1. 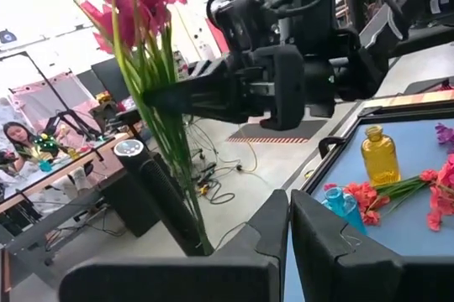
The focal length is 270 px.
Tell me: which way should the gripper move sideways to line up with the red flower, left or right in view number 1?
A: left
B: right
B
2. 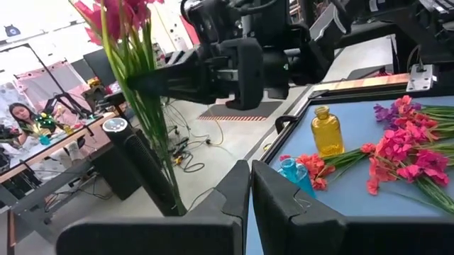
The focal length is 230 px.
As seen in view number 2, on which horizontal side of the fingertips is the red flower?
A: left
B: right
B
